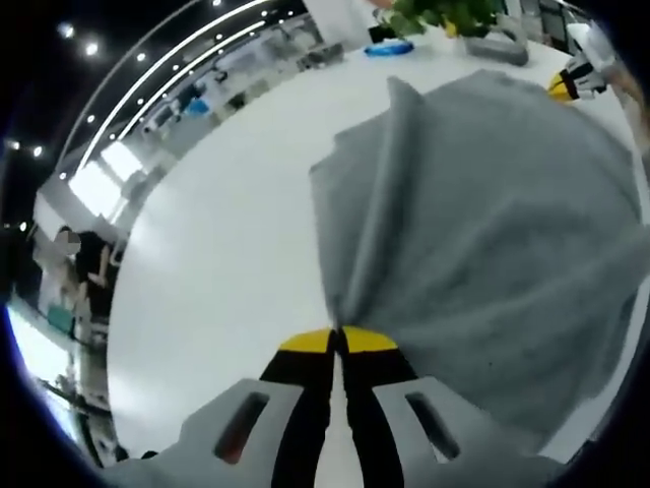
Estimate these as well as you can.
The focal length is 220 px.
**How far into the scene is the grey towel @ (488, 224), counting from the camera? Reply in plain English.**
It's roughly 11.5 cm from the lens.

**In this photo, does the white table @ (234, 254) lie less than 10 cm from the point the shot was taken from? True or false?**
False.

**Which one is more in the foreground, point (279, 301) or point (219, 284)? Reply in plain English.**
Point (279, 301), it seems.

